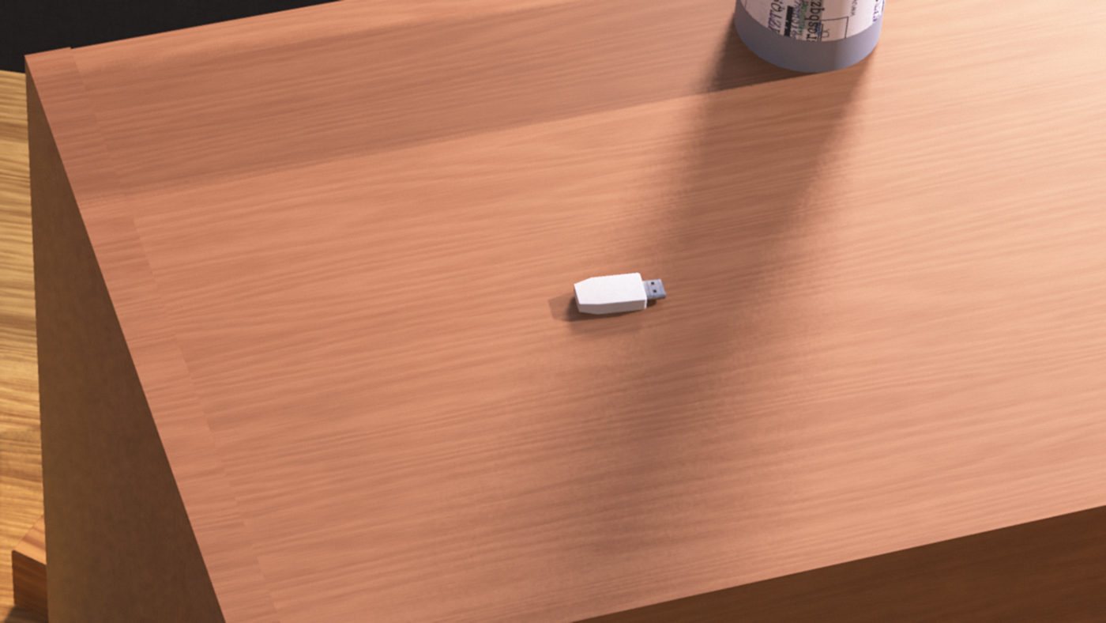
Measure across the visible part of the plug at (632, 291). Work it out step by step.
Real size ≈ 3.0 cm
Endpoints: (575, 298), (664, 288)
Size in the image = √((664 − 575)² + (298 − 288)²) = 90 px
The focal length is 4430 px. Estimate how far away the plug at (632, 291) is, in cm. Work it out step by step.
Distance = focal length × real size / size in the image = 4430 × 3.0 / 90 = 147.7 cm
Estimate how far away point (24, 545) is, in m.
1.919
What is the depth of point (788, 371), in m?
1.447
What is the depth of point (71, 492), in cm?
162.2
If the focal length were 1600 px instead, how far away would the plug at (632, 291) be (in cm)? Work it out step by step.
Distance = focal length × real size / size in the image = 1600 × 3.0 / 90 = 53.3 cm
